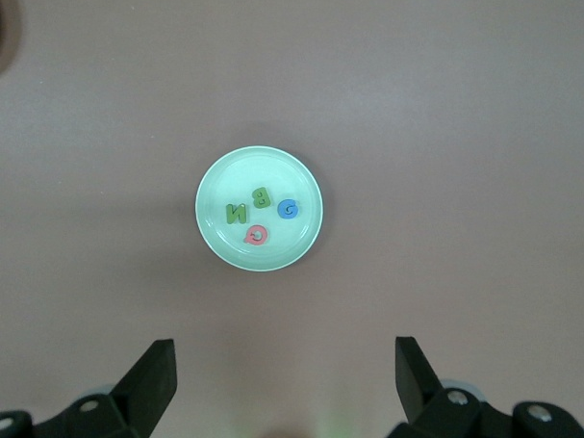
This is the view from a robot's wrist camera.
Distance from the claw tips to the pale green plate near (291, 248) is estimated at 44.1 centimetres.
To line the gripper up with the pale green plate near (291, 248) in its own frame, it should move 1.6 centimetres left and 5.6 centimetres down.
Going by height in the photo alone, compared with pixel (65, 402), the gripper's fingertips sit higher.
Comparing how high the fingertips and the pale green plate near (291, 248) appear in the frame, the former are lower.
